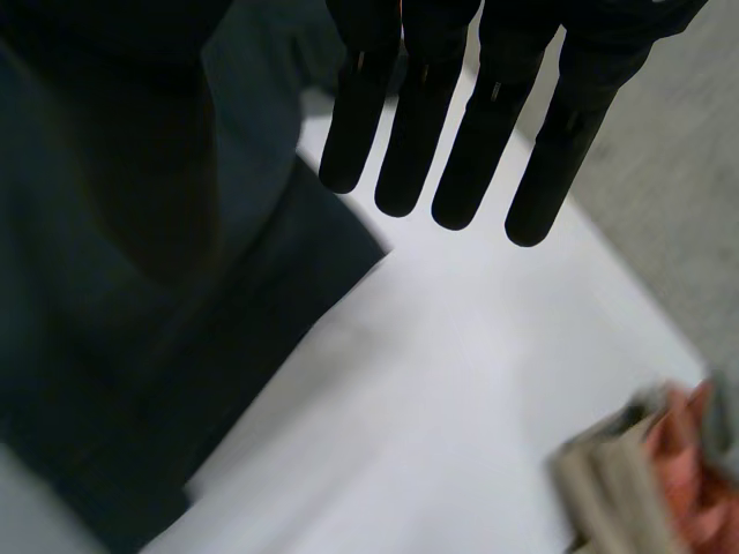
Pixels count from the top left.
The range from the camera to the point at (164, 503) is 19 centimetres.
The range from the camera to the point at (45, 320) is 20 centimetres.
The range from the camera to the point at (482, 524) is 27 centimetres.
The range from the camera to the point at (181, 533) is 19 centimetres.
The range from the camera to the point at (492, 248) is 39 centimetres.
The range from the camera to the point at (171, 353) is 22 centimetres.
